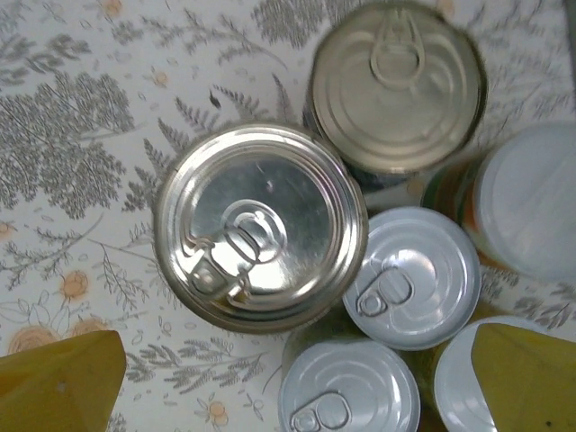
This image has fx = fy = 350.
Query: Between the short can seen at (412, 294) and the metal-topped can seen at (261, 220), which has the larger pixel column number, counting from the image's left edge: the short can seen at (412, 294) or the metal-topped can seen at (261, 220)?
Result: The short can
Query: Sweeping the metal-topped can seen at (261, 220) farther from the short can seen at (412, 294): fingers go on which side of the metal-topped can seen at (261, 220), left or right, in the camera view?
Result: Right
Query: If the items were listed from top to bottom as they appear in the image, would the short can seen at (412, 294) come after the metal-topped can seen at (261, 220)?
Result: Yes
